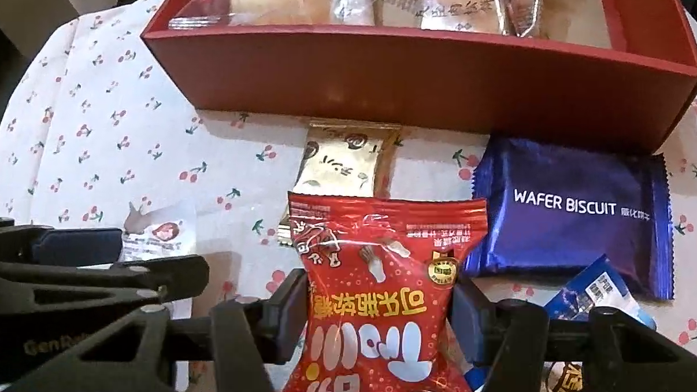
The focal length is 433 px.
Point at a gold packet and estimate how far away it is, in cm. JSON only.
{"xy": [349, 161], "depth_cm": 21.6}
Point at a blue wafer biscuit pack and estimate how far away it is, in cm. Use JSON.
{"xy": [574, 208], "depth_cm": 18.4}
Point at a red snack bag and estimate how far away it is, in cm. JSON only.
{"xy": [382, 306], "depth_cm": 13.1}
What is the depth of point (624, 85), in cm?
16.2
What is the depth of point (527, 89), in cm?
18.3
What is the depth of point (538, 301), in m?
0.18
